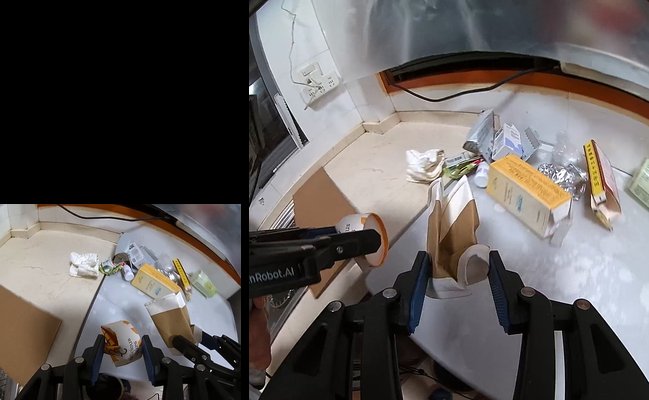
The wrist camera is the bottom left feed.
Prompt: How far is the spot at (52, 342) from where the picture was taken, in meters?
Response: 0.163m

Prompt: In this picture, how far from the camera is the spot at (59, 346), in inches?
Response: 6.5in

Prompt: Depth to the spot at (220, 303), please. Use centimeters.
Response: 39.8cm

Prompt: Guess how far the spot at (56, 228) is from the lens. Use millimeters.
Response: 366mm

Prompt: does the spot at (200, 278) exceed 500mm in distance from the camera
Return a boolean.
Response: false

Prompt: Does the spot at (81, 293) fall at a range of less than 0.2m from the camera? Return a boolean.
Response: false

